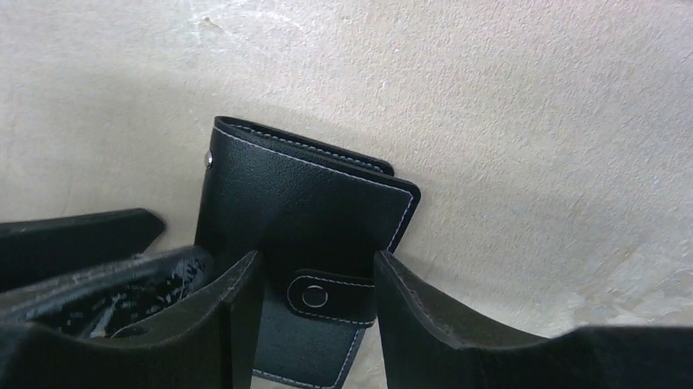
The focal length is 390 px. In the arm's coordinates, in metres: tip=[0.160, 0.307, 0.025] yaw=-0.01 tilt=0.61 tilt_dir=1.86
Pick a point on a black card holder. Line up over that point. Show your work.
Black card holder: pixel (306, 202)
Going straight down, the gripper lands at: (318, 259)
Offset right in the picture ≈ -0.004 m
Offset up in the picture ≈ 0.024 m
Picture right, in the arm's axes = (cos(yaw), sin(yaw)) = (cos(-0.01), sin(-0.01)) = (1.000, -0.010)
Picture up, in the arm's axes = (-sin(yaw), cos(yaw)) = (0.010, 1.000)
Move = offset right × picture right + offset up × picture up = -0.004 × (1.000, -0.010) + 0.024 × (0.010, 1.000) = (-0.004, 0.024) m
Goal = tip + move = (0.160, 0.307) + (-0.004, 0.024) = (0.156, 0.331) m
Distance to move = √((-0.004)² + 0.024²) = 0.024 m
Lined up already (within 0.02 m)? 0.024 ≥ 0.02, so no
